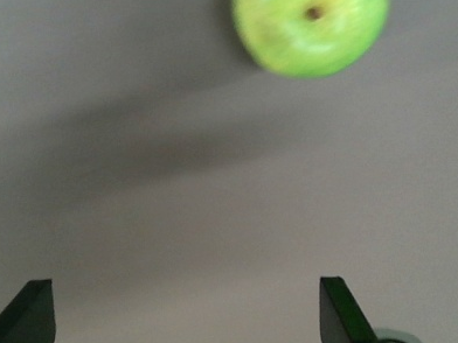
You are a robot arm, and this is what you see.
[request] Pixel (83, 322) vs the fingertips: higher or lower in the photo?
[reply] Pixel (83, 322) is lower in the photo.
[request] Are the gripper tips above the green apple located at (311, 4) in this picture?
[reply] No.
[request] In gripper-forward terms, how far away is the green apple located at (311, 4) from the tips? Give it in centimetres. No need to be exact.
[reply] I'd say 8 cm.
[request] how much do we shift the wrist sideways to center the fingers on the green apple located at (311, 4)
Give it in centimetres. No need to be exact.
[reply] Best guess: 6 cm to the right.
